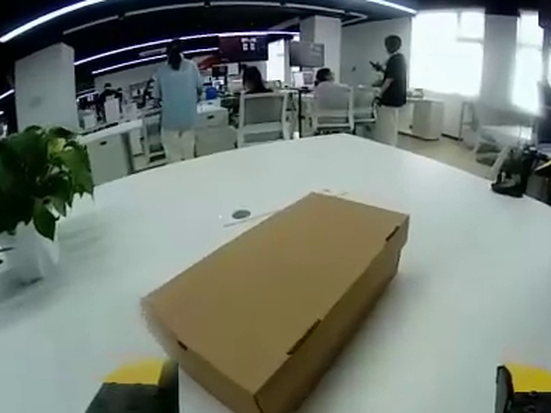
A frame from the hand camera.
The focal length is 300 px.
- deeper object, the surface at (167, 320) vs the surface at (332, 52): surface at (332, 52)
- deeper object, the surface at (321, 121) vs the surface at (180, 239): surface at (321, 121)
- deeper object, the surface at (444, 101) vs the surface at (548, 318): surface at (444, 101)
- camera depth of the surface at (125, 309) (centimetres): 37.5
- the surface at (167, 320) / the surface at (180, 239) distance (centimetres): 33.0
